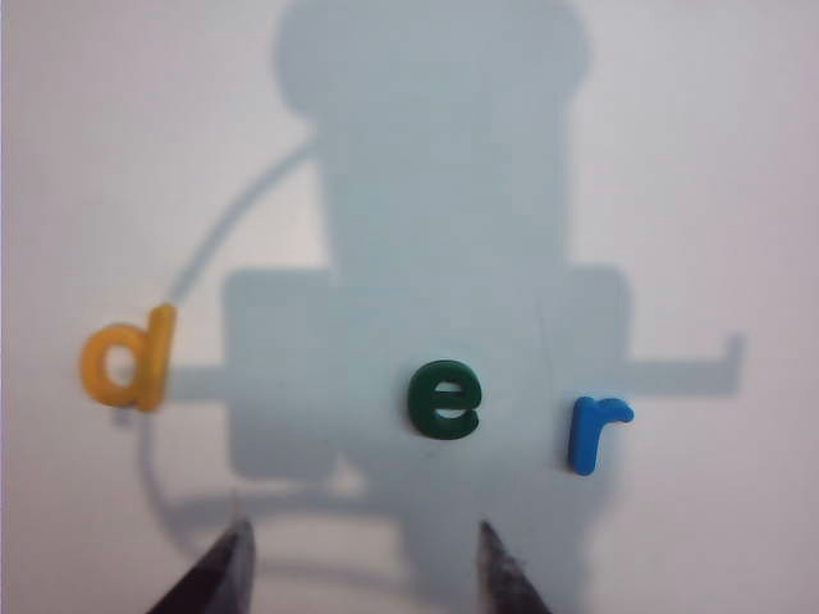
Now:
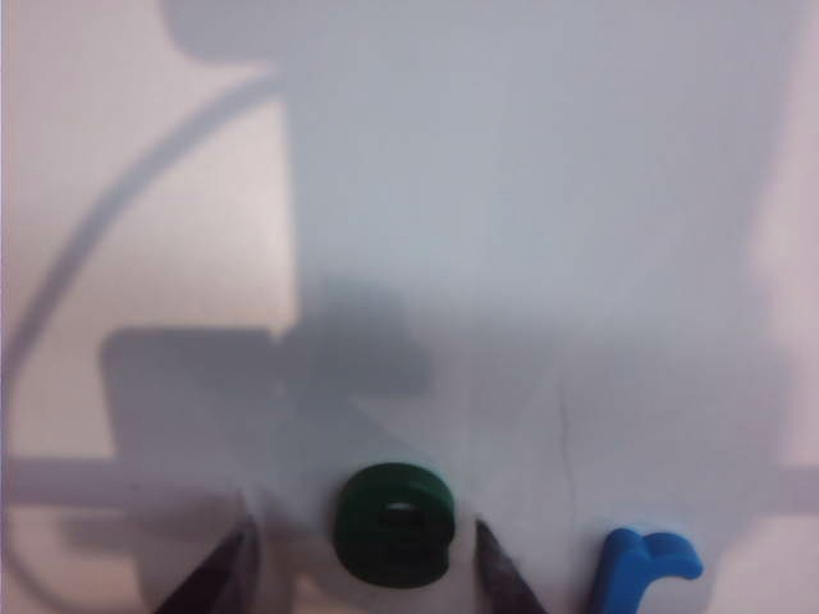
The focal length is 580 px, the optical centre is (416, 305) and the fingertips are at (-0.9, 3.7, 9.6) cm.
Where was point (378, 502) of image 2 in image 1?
[434, 381]
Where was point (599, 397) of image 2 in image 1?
[560, 307]
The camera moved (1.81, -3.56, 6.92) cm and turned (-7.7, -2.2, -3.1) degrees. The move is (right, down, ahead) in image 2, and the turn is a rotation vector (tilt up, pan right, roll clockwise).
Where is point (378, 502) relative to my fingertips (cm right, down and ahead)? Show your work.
In image 1: (434, 381)
Lens distortion: small
Corrected for the turn = (434, 381) rotated by (7.7, 2.2, 3.1) degrees = (454, 304)
Disparity in y = 304 − 502 = -198 px
Pixels from centre = 304 − 305 = -1 px
Depth = (focal length × move down − pixels from centre × move ahead) / disparity = (580 × (-3.56) − (-1) × 6.92) / (-198) = (-2064.8 − (-6.92)) / (-198) = -2057.88 / (-198) = 10.4 cm
Right of the camera = (x − centre x) × depth / focal length = (378 − 416) × 10.4 / 580 = -0.7 cm
Down from the camera = (y − centre y) × depth / focal length = (502 − 305) × 10.4 / 580 = 3.5 cm
Offset = (right, down, depth) − fingertips = (-0.7, 3.5, 10.4) − (-0.9, 3.7, 9.6) = (0.2, -0.2, 0.8) cm
Between the fingers? maybe
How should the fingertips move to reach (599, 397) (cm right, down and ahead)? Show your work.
In image 1: (560, 307)
Lens distortion: small
Corrected for the turn = (560, 307) rotated by (7.7, 2.2, 3.1) degrees = (587, 237)
Disparity in y = 237 − 397 = -160 px
Pixels from centre = 237 − 305 = -68 px
Depth = (focal length × move down − pixels from centre × move ahead) / disparity = (580 × (-3.56) − (-68) × 6.92) / (-160) = (-2064.8 − (-470.56)) / (-160) = -1594.24 / (-160) = 10.0 cm
Right of the camera = (x − centre x) × depth / focal length = (599 − 416) × 10.0 / 580 = 3.2 cm
Down from the camera = (y − centre y) × depth / focal length = (397 − 305) × 10.0 / 580 = 1.6 cm
Offset = (right, down, depth) − fingertips = (3.2, 1.6, 10.0) − (-0.9, 3.7, 9.6) = (4.1, -2.1, 0.4) cm
Between the fingers? no
